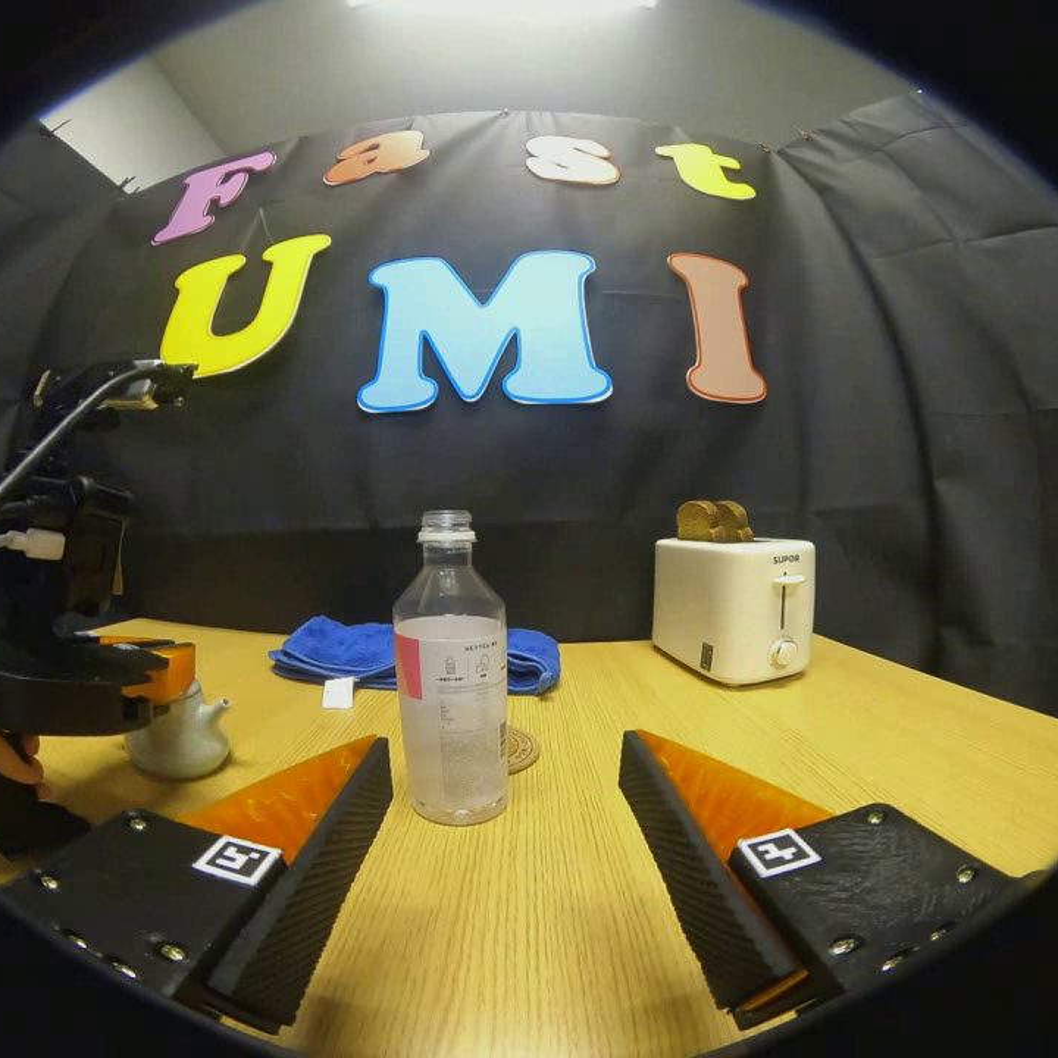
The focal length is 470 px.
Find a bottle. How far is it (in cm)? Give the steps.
Pixel: (447, 612)
Edge pixels: (395, 671), (505, 664)
Size in the image = sqrt((505 - 395)**2 + (671 - 664)**2) = 110 px
Real size ~ 5.3 cm
Distance from the camera = focal length * real size / size in the image = 470 * 5.3 / 110 = 22.6 cm
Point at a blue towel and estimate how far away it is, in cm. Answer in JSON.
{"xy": [329, 648], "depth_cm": 50.1}
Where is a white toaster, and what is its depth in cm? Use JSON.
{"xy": [735, 589], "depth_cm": 39.5}
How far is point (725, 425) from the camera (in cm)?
59.7
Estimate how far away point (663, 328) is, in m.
0.592
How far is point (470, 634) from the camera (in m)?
0.210
